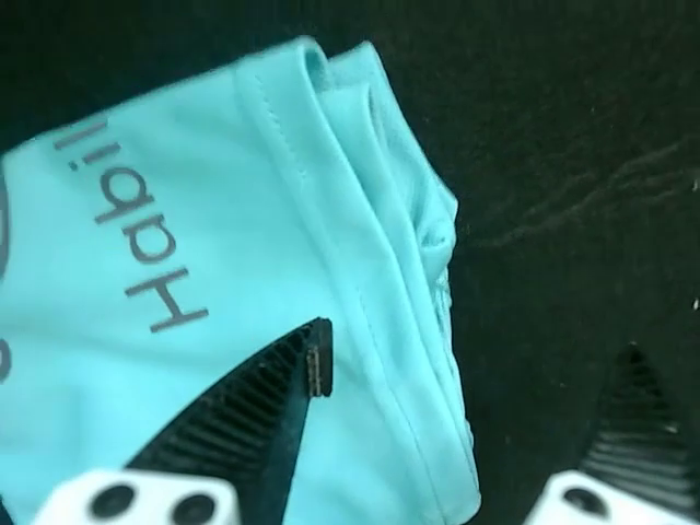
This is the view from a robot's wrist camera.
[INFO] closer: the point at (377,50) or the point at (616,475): The point at (616,475).
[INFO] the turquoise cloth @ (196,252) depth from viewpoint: 0.153 m.
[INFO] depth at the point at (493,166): 0.154 m.
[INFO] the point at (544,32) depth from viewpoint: 0.144 m.
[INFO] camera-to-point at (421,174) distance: 0.149 m.
